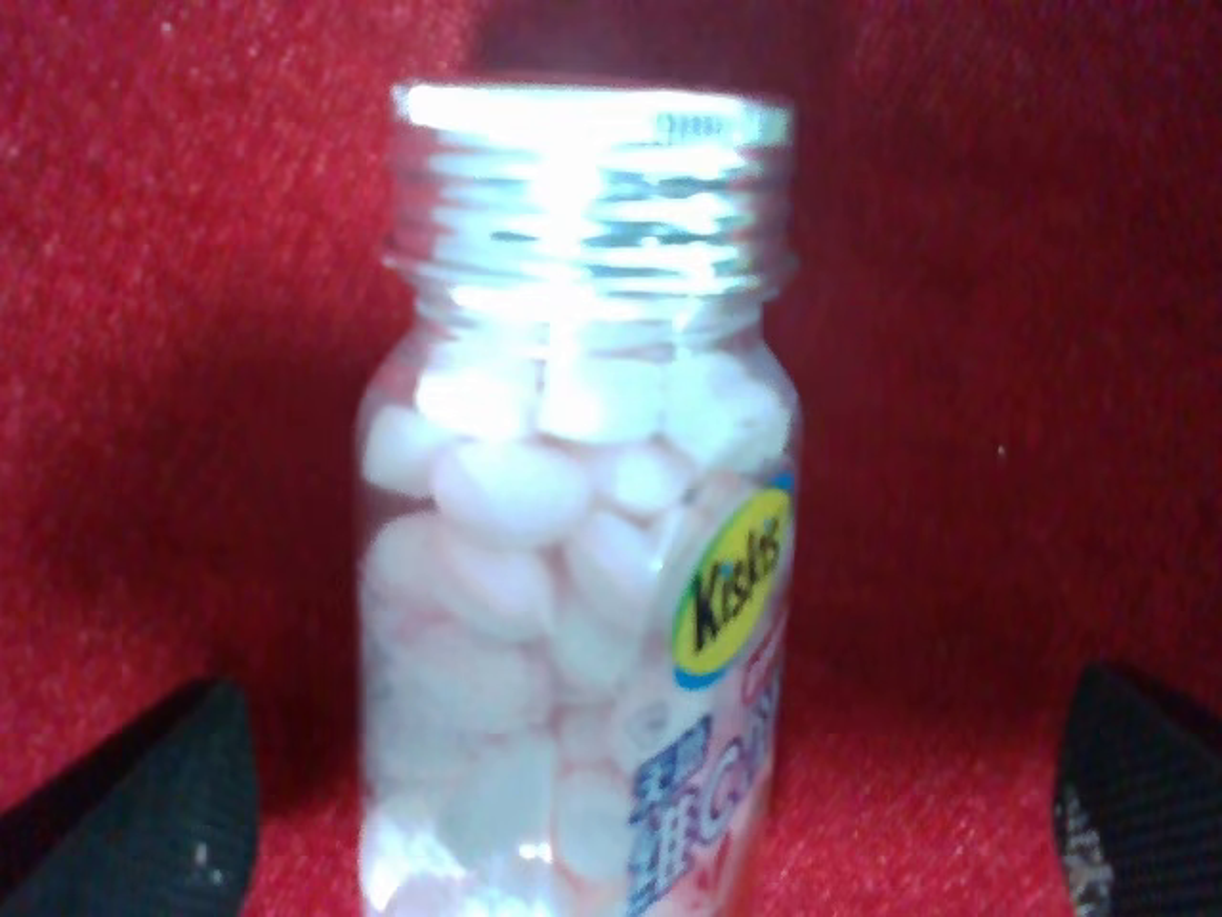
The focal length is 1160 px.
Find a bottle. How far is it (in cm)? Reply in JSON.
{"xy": [579, 425], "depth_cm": 8.5}
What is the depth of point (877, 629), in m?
0.13
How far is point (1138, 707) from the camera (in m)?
0.10
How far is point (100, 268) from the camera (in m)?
0.11
